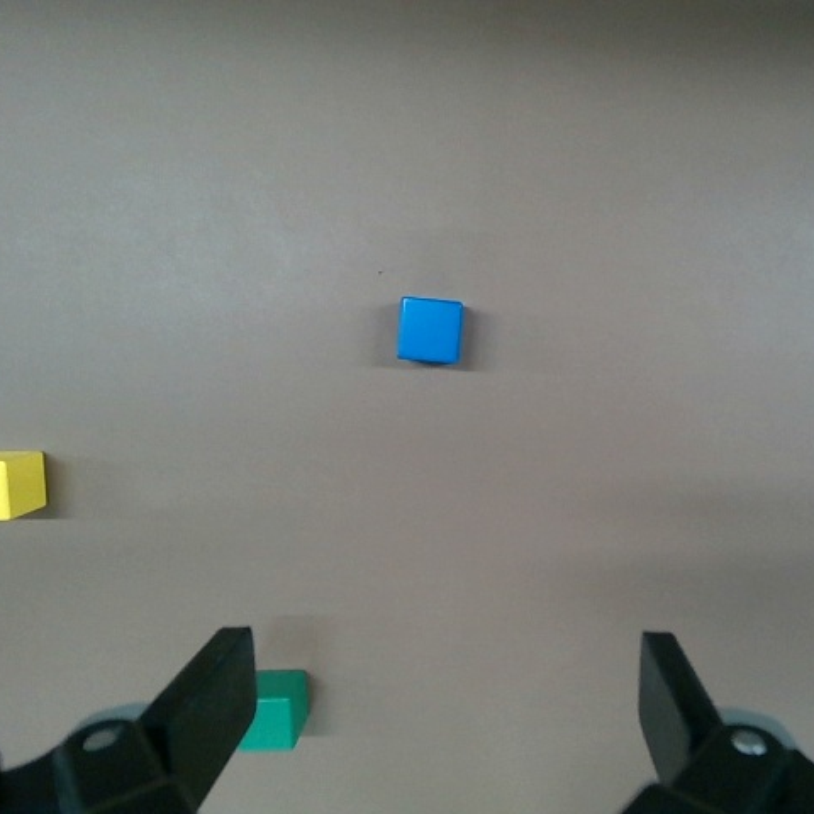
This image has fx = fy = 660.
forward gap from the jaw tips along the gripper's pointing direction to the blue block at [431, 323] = 37.5 cm
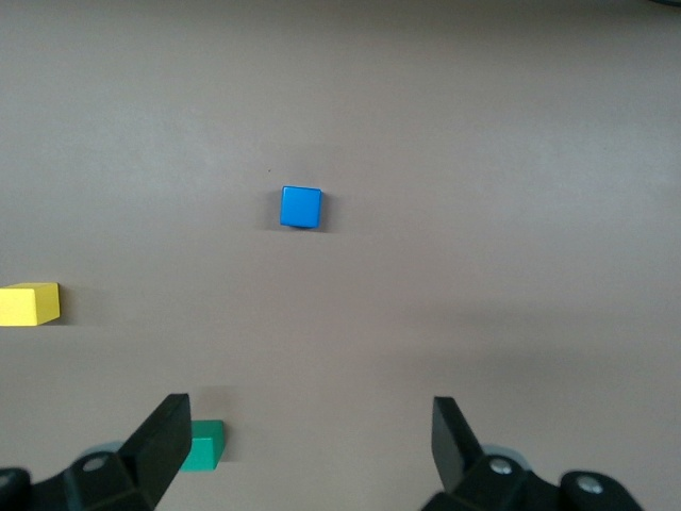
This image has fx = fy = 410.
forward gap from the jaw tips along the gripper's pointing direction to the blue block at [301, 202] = 37.5 cm
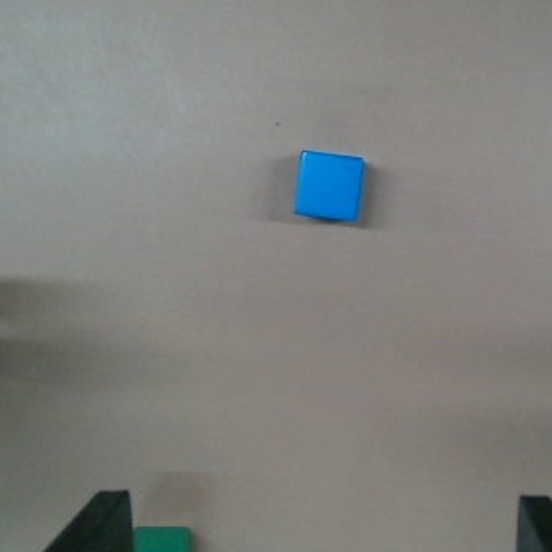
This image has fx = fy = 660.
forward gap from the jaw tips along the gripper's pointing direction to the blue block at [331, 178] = 35.8 cm
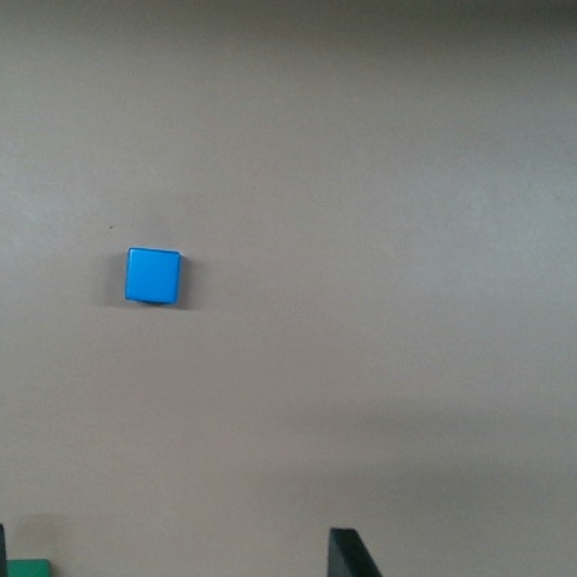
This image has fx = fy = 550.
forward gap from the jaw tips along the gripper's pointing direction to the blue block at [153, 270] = 37.5 cm
